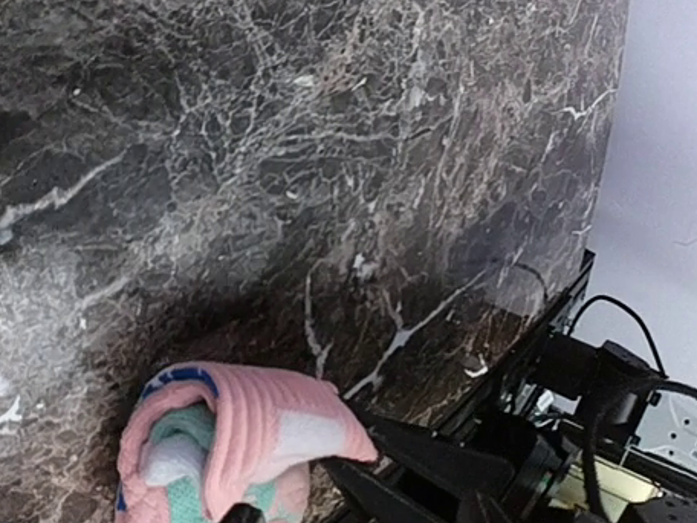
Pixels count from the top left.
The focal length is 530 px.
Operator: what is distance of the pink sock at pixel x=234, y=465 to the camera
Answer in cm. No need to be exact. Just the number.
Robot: 14
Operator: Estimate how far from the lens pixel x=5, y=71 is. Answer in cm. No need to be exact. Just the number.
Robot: 10
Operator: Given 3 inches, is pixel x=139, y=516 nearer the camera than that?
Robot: No
